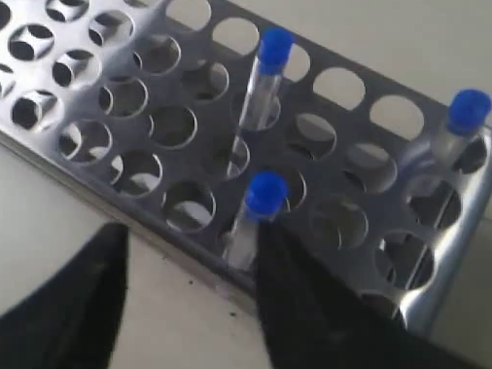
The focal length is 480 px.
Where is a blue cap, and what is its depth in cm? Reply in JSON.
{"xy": [471, 107], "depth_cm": 16.3}
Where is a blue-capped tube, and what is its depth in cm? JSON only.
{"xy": [267, 192], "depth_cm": 15.2}
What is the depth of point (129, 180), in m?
0.194
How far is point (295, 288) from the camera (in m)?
0.088
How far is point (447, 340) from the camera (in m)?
0.242
